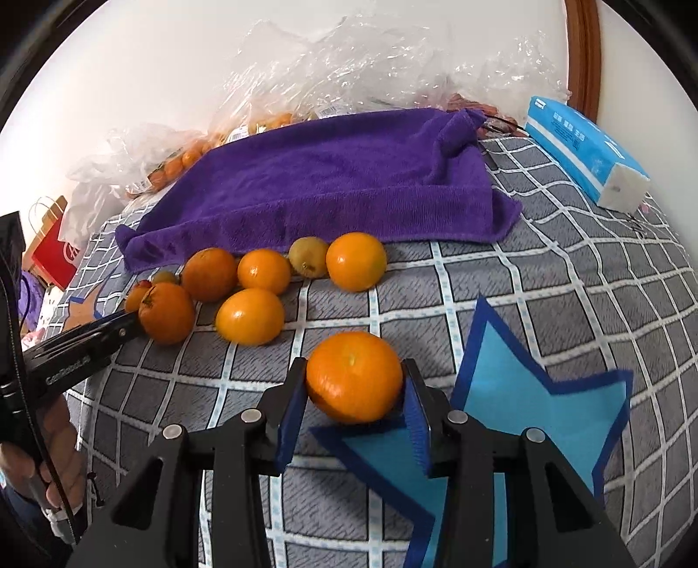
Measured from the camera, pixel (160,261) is 8 inches away.
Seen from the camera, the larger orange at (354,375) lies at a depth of 4 inches.
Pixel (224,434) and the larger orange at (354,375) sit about 2 inches from each other.
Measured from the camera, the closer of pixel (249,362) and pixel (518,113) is pixel (249,362).
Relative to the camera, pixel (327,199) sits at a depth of 6 inches.
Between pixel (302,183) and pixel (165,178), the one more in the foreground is pixel (302,183).
